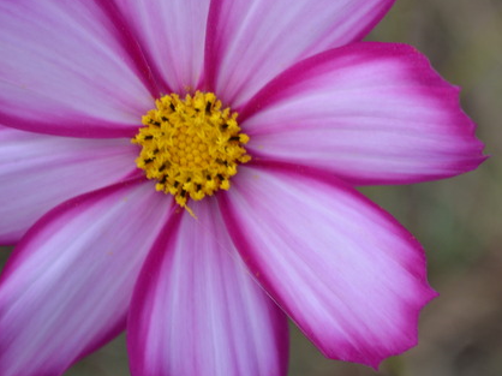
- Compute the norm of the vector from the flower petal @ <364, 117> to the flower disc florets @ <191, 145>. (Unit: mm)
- Around 23 mm
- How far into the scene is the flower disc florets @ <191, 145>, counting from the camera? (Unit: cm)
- Around 16.3 cm
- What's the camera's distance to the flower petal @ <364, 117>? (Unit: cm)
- Around 15.7 cm
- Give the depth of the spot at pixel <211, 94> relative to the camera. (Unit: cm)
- Around 16.5 cm
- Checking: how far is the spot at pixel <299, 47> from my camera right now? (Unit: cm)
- Around 16.2 cm
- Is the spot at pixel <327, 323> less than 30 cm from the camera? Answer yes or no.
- Yes
